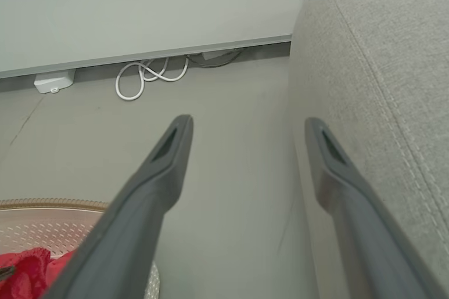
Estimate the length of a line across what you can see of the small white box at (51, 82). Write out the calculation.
Real size ~ 9.8 cm
Edges: (35, 85), (73, 79)
Size in the image = sqrt((73 - 35)**2 + (85 - 79)**2) = 38 px
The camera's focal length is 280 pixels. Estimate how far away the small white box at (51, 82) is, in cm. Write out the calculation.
Distance from the camera = focal length * real size / size in the image = 280 * 9.8 / 38 = 72.2 cm
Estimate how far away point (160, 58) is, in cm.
82.2
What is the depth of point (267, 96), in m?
0.691
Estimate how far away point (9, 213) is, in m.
0.368
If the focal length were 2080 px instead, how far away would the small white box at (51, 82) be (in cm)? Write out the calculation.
Distance from the camera = focal length * real size / size in the image = 2080 * 9.8 / 38 = 536.4 cm
